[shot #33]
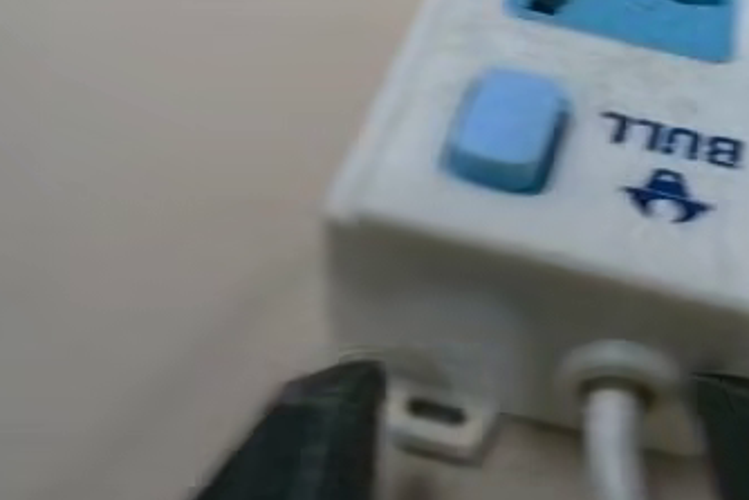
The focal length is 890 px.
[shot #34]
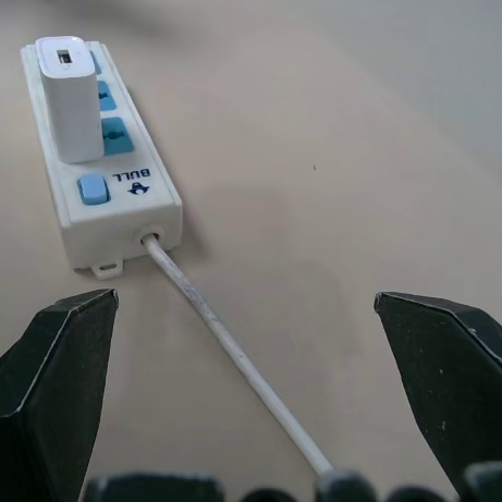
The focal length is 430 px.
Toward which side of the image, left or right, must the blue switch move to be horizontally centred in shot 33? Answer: left
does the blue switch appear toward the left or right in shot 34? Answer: left
